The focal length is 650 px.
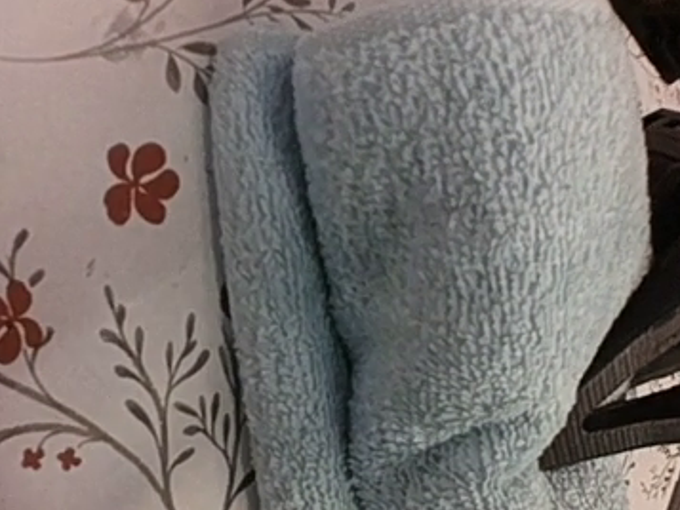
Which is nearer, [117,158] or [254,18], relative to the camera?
[117,158]

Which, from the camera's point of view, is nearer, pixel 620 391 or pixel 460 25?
pixel 460 25

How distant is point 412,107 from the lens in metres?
0.104

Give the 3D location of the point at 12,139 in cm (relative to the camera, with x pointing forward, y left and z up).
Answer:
(9.9, 5.5, 2.0)

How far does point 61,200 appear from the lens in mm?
105

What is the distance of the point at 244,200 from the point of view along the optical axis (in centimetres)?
12.2

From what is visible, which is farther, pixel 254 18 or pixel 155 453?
pixel 254 18

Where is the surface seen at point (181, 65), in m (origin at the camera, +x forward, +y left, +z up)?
(0.126, 0.032, 0.039)

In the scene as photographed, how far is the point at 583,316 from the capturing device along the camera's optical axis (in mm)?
115

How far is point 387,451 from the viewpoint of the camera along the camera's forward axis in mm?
118

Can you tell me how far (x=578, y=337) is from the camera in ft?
0.378

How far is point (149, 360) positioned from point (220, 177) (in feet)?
0.123

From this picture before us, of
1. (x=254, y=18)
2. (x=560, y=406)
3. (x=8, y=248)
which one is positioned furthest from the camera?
(x=254, y=18)

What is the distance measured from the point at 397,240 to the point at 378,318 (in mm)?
16

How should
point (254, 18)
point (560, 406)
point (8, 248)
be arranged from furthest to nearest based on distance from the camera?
point (254, 18), point (560, 406), point (8, 248)

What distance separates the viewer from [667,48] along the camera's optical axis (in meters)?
0.125

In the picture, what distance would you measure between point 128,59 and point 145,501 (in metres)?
0.083

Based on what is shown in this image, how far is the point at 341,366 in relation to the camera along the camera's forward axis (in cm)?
12.8

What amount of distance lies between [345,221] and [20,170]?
0.058 metres

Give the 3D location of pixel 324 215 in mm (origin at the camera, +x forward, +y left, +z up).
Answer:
(120, 3, 7)

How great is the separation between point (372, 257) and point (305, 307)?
17mm

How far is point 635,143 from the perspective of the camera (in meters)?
0.115
